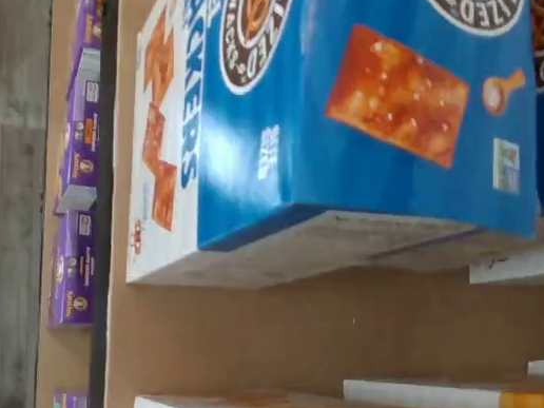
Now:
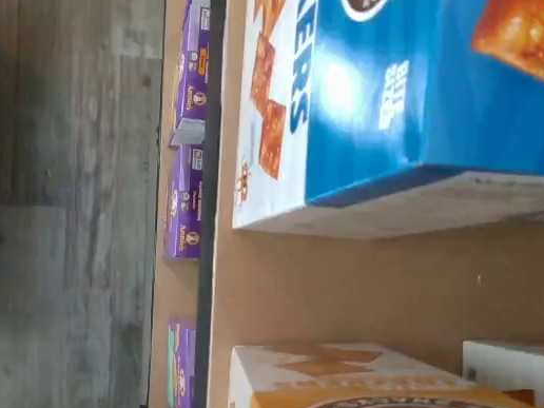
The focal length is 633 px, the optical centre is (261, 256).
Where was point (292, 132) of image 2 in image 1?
[183, 187]
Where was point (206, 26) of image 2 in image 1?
[91, 98]
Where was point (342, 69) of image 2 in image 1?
[226, 132]
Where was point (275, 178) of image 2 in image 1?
[169, 230]
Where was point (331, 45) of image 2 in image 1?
[215, 114]
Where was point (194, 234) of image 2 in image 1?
[81, 299]
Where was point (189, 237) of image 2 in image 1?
[76, 303]
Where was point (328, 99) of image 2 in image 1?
[214, 157]
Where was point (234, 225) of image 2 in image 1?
[128, 278]
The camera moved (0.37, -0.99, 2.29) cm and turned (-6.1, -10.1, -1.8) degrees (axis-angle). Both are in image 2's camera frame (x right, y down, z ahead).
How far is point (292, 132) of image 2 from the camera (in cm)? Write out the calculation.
Match in image 1: (183, 187)
Lens distortion: small
With the camera's turn undone = (183, 187) rotated by (6.1, 10.1, 1.8) degrees = (298, 117)
Shift in y = 117 − 132 = -15 px
Pixels from centre = 117 − 256 = -139 px
Depth = (focal length × move down − pixels from centre × move ahead) / shift = (633 × (-0.99) − (-139) × 2.29) / (-15) = (-626.67 − (-318.31)) / (-15) = -308.36 / (-15) = 20.6 cm
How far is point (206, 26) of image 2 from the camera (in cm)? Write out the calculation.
Match in image 1: (91, 98)
Lens distortion: small
With the camera's turn undone = (91, 98) rotated by (6.1, 10.1, 1.8) degrees = (209, 27)
Shift in x = 209 − 206 = 3 px, too small to triangulate
Estimated depth ≈ 78.0 cm
